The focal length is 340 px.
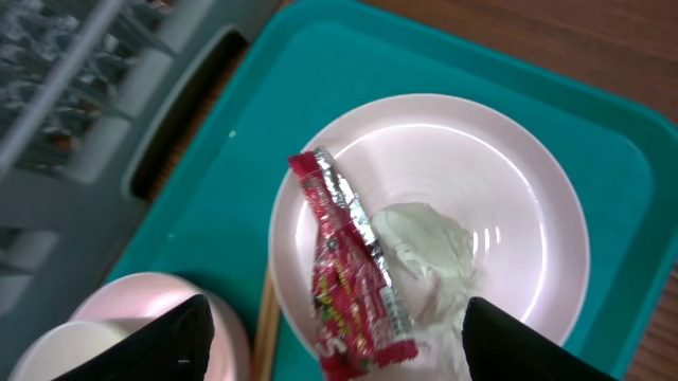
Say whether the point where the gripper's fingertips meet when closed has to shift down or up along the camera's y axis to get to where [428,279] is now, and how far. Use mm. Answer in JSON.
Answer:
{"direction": "down", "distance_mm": 23}

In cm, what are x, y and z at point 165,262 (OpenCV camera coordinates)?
(-13.0, 5.6, 26.1)

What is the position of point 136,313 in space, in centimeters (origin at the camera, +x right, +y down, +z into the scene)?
(-13.4, 8.4, 22.8)

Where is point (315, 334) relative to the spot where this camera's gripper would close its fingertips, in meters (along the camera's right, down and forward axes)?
(-0.013, 0.054, 0.114)

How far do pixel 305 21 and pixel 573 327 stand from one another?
0.930 feet

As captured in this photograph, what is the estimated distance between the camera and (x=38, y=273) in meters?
0.222

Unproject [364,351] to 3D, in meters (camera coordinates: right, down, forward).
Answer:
(0.016, 0.092, 0.194)

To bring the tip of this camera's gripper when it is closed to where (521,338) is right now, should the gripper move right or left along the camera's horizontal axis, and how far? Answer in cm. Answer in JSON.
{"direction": "right", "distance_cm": 3.8}

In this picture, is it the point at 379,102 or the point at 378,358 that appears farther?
the point at 379,102

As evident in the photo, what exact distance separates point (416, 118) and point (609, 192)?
0.128 meters

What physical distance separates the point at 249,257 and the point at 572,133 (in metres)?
0.236

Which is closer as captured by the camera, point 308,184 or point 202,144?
point 308,184

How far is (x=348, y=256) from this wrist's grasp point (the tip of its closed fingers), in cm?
10.6

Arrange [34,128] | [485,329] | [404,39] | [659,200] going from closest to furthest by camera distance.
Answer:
[485,329] < [34,128] < [659,200] < [404,39]

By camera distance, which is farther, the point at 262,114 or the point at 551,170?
the point at 262,114

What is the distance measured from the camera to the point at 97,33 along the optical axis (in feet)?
0.624

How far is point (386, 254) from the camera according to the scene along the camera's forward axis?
0.219 metres

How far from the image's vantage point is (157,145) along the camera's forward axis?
0.256 metres

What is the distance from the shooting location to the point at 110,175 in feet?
0.769

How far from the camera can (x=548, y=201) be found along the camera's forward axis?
7.95 inches

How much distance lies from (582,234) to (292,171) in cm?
17.6

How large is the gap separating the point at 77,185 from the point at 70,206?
15 mm

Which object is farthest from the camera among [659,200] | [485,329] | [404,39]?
[404,39]

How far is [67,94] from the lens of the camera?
7.56 inches

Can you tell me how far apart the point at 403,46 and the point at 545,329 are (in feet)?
0.689

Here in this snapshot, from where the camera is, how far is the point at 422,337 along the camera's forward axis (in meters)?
0.211

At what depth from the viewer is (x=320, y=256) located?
0.206 m
